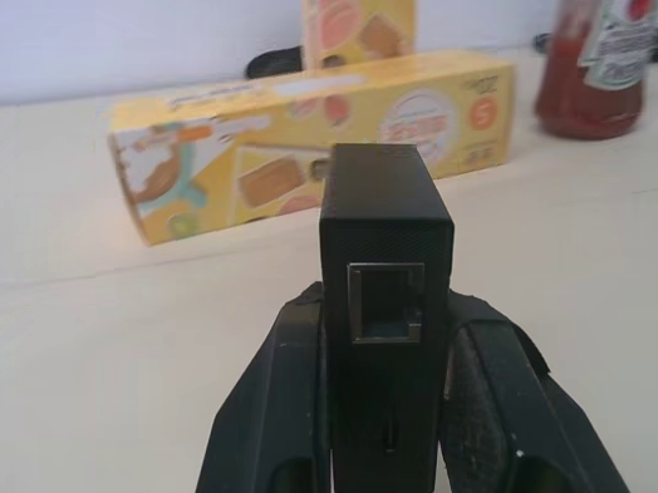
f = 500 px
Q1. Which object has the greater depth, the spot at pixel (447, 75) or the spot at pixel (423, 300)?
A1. the spot at pixel (447, 75)

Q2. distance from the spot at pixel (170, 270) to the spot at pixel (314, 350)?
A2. roughly 0.17 metres

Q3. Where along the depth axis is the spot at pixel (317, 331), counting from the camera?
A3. roughly 0.08 metres

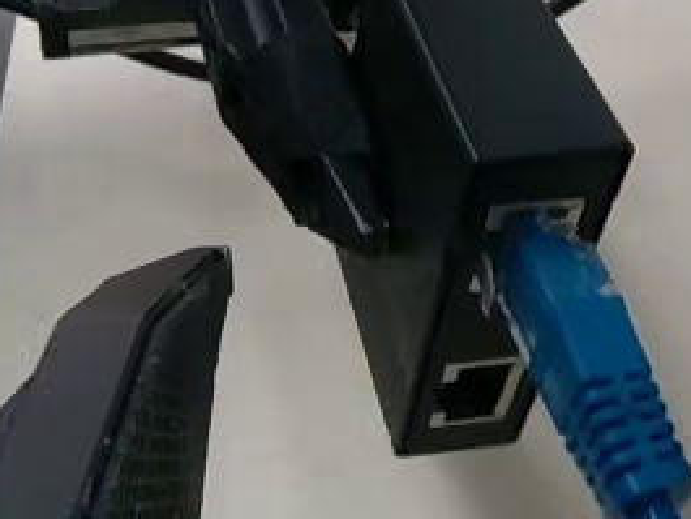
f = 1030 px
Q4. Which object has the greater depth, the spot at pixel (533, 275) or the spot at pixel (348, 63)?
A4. the spot at pixel (348, 63)

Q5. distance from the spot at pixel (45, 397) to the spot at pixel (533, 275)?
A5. roughly 0.06 metres

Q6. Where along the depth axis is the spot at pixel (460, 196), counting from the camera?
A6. roughly 0.12 metres

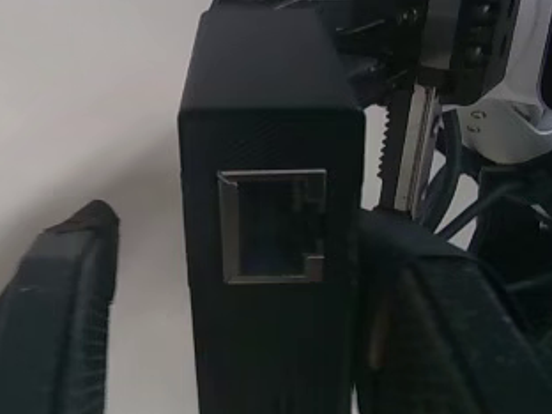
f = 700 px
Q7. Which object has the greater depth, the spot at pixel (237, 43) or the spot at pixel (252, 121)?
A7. the spot at pixel (237, 43)

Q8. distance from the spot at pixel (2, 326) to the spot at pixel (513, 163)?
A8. roughly 0.28 metres

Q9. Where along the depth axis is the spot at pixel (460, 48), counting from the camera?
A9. roughly 0.16 metres

